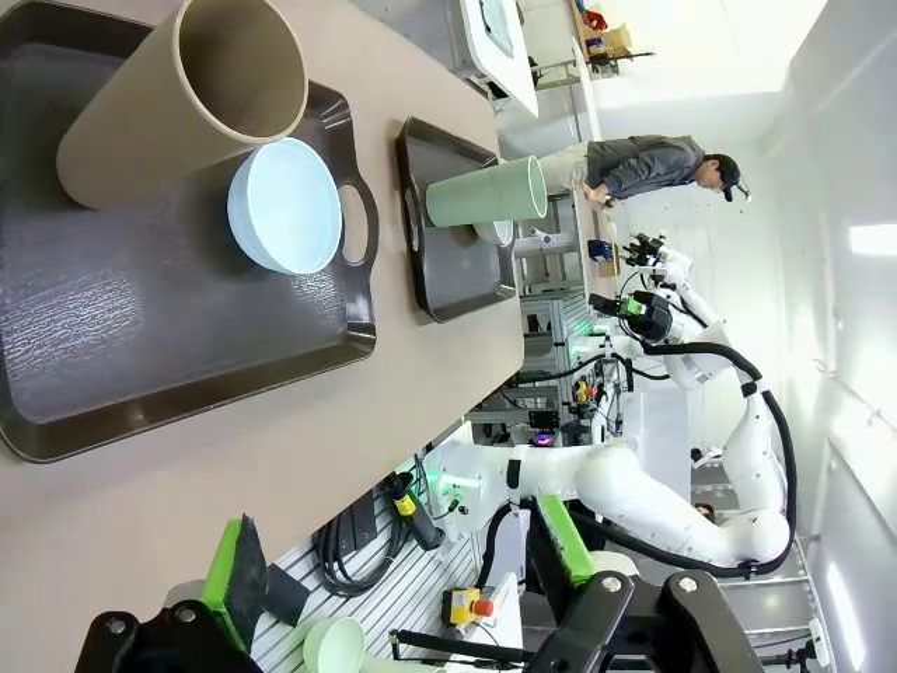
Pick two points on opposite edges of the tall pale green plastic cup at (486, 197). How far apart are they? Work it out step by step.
Real size ≈ 7.2 cm
Edge pixels: (479, 170), (492, 220)
Size in the image = sqrt((492 - 479)^2 + (220 - 170)^2) = 52 px
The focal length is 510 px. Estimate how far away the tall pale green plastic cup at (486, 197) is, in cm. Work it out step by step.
Depth = focal length * real size / size in the image = 510 * 7.2 / 52 = 70.6 cm
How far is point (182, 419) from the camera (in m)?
0.346
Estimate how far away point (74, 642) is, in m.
0.233
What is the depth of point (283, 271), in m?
0.378
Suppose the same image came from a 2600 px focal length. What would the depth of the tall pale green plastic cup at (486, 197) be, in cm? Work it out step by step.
Depth = focal length * real size / size in the image = 2600 * 7.2 / 52 = 360.0 cm
